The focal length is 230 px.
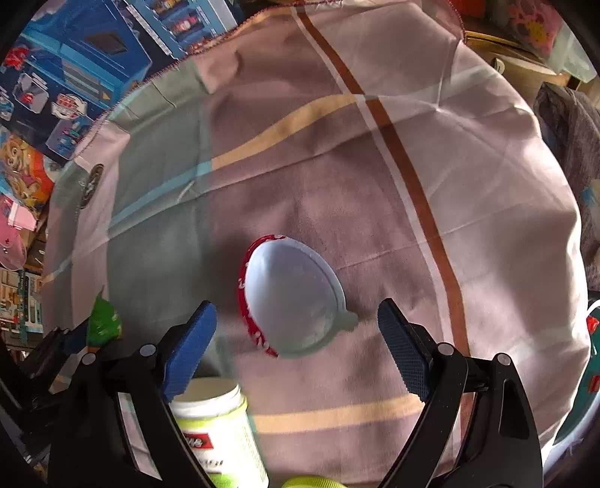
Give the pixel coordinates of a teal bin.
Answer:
[593,375]

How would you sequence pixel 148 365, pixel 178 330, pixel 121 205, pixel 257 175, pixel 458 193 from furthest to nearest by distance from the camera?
pixel 121 205 > pixel 257 175 > pixel 458 193 > pixel 178 330 > pixel 148 365

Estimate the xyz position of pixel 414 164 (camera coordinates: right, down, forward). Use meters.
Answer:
(0.075, -0.049, 0.127)

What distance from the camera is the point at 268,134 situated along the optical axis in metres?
0.171

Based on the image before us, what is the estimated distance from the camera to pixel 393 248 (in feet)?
0.425

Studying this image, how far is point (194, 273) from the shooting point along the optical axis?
0.161 meters

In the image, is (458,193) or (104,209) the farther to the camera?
(104,209)

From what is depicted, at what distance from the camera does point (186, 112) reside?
0.217 m

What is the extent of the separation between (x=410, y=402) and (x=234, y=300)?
0.437 feet

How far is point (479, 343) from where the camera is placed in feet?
0.325

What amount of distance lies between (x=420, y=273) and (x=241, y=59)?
284mm

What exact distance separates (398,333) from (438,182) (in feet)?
0.315

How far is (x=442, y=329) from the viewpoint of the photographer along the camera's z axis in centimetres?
11.0

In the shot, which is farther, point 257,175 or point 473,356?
point 257,175

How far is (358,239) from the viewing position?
0.447 feet

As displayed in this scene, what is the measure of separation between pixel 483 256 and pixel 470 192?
1.62 inches

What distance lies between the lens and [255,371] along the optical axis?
132mm

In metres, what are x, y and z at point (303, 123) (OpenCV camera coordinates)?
(0.005, -0.089, 0.157)

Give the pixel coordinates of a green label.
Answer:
(214, 428)
